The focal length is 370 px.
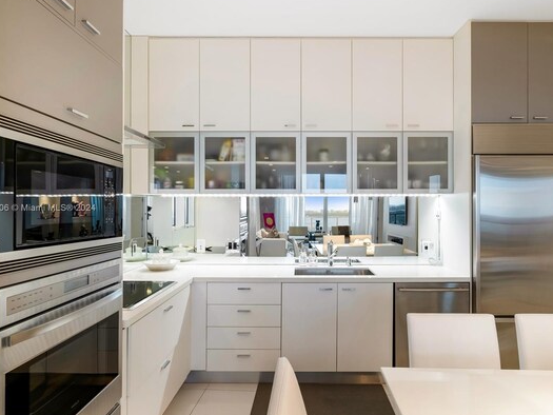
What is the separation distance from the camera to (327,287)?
278 centimetres

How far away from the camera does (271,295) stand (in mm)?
2806

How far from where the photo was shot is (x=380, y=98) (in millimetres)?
3033

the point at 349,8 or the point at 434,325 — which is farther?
the point at 349,8

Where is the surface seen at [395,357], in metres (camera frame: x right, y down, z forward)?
(0.89, 1.11, 2.72)

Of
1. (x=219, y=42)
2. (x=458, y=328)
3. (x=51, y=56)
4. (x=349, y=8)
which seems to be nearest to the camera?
(x=51, y=56)

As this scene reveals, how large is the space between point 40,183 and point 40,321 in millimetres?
428

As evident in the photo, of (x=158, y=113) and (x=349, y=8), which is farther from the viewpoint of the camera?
(x=158, y=113)

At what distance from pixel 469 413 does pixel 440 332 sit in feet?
1.84

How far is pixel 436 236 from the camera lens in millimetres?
3321

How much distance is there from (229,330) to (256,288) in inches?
14.7

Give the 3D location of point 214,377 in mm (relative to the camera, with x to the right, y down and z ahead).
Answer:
(-479, 1323, 2928)

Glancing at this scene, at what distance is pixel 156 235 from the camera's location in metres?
3.42

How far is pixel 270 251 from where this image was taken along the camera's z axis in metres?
3.54

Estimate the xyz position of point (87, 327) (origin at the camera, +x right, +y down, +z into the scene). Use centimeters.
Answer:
(-71, 45, 144)

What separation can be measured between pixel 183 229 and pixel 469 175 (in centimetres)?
248

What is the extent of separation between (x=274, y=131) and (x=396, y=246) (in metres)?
1.58

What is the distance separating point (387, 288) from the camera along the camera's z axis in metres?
2.75

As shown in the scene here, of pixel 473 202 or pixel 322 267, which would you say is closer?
pixel 473 202

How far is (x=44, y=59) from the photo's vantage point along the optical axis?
123cm

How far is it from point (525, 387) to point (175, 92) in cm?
298

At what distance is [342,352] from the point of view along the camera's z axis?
9.06ft

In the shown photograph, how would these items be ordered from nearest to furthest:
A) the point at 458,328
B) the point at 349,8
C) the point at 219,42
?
the point at 458,328 < the point at 349,8 < the point at 219,42
